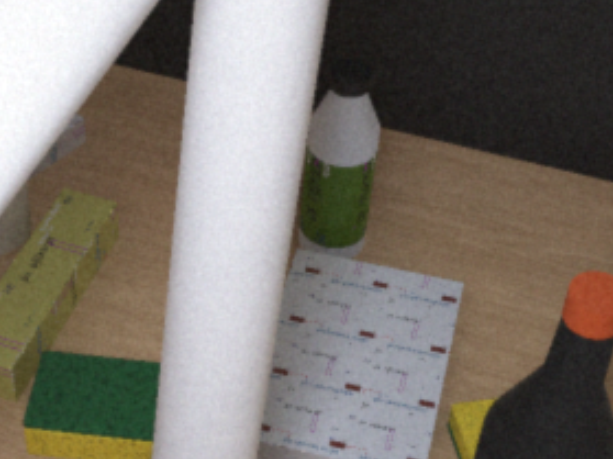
Prompt: Which is closer to the camera if you compare point x=431, y=113 and the box at x=36, y=295? Answer in a sentence.
Response: Pretty sure it's the box at x=36, y=295.

Prompt: I need to know: is point x=339, y=251 nearer the camera than point x=238, y=5 is?
Response: No.

Prompt: For this image, is the camera closer to the bottle at x=339, y=165 or not, when compared with point x=508, y=69?
Response: Yes.

Prompt: What's the camera depth reading for point x=319, y=275, in millimetres? No need to be exact. Tell me briefly.
Response: Depth: 1045 millimetres.

Prompt: I want to know how far point x=113, y=222 is from the camera. Report lengths in millimetres. No need to be exact. Tell me briefly.
Response: Roughly 1073 millimetres.

Prompt: Need depth of point x=346, y=293 from the camera. Report lengths in millimetres. No need to be exact. Answer in a sentence.
Response: I'd say 1034 millimetres.

Prompt: how far is it the box at x=36, y=295 to the bottle at x=339, y=165
Report lengths in millimetres. No need to be exact. Answer in a sentence.
Response: My estimate is 248 millimetres.

Prompt: Measure point x=238, y=5 to point x=319, y=275, straight line. Report lengths in millimetres. No need to be exact. Tell me briefly.
Response: Roughly 535 millimetres.

